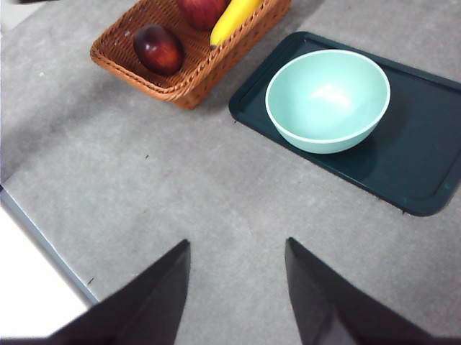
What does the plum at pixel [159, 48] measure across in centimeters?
6.0 cm

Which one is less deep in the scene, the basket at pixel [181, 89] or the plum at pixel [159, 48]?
the basket

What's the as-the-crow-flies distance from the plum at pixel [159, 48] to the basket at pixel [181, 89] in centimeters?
9.7 cm

